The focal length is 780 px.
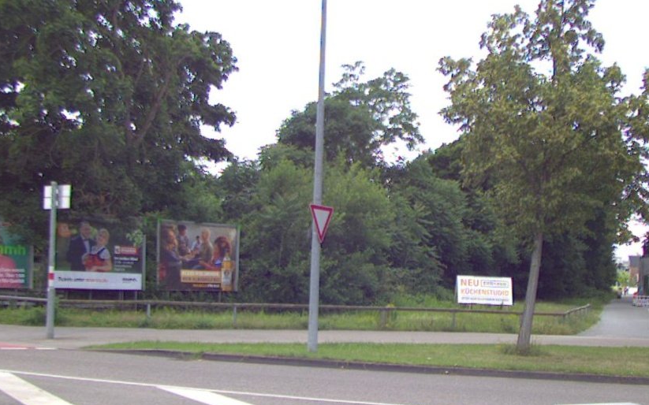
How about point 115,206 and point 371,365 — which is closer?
point 371,365

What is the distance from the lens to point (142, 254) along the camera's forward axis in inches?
1388

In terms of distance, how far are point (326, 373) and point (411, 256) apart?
109 ft

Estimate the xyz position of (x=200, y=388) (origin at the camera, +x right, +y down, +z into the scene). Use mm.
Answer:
(-1717, 2483, 10655)

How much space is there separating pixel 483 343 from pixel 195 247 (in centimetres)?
1465

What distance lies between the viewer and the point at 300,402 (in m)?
9.75

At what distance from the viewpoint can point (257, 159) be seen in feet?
136

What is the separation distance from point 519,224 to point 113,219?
16498 millimetres

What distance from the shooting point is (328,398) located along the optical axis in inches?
402

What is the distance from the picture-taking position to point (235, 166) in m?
40.0

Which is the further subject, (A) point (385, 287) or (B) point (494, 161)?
(A) point (385, 287)

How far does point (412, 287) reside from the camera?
42568 mm

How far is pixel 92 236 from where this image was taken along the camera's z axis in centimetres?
2838

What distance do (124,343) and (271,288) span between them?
15209 millimetres

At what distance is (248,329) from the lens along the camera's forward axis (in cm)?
2207

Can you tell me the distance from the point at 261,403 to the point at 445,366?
18.6 feet

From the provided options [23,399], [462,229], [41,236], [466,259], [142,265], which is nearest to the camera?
[23,399]

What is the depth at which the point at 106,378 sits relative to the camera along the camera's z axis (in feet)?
37.4

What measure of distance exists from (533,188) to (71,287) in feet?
56.2

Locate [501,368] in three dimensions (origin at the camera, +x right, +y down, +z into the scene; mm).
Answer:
(3256, 2925, 14068)

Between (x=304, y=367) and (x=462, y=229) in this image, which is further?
(x=462, y=229)

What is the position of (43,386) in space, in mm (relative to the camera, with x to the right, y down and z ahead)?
(-3780, 2387, 10419)

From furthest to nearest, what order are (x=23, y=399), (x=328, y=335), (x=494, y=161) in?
(x=328, y=335) → (x=494, y=161) → (x=23, y=399)
